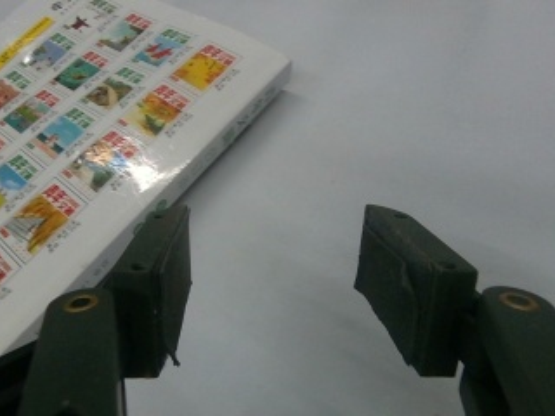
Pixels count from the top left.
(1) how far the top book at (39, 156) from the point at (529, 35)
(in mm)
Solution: About 254mm.
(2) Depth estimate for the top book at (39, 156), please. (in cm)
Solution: About 17.6cm.
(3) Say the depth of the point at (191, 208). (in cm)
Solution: About 18.4cm.
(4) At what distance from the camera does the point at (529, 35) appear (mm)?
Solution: About 202mm.
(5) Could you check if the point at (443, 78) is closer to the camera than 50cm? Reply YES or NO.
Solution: YES.
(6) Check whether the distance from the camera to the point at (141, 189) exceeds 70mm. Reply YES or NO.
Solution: YES.
